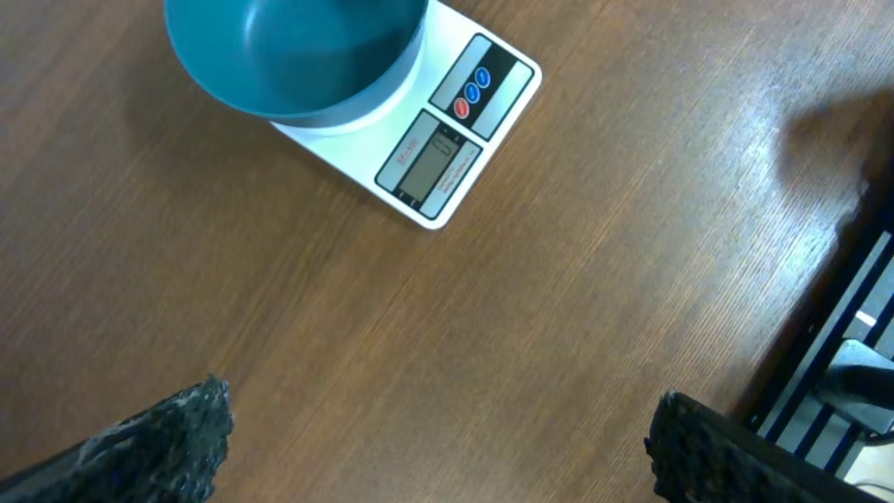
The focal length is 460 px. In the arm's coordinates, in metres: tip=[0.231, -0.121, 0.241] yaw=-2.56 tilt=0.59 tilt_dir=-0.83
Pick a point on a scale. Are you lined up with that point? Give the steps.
Scale: at (414, 151)
Spot straight below the gripper: (480, 340)
Offset right in the picture ≈ -0.050 m
Offset up in the picture ≈ 0.141 m
Picture right, in the arm's axes = (cos(yaw), sin(yaw)) = (cos(-2.56), sin(-2.56)) = (-0.836, -0.549)
Picture up, in the arm's axes = (-sin(yaw), cos(yaw)) = (0.549, -0.836)
Move = offset right × picture right + offset up × picture up = -0.050 × (-0.836, -0.549) + 0.141 × (0.549, -0.836) = (0.119, -0.090) m
Goal = tip + move = (0.231, -0.121) + (0.119, -0.090) = (0.350, -0.211) m
Length of the move = √(0.119² + (-0.090)²) = 0.149 m
Lined up (within 0.02 m)? 0.149 ≥ 0.02, so no
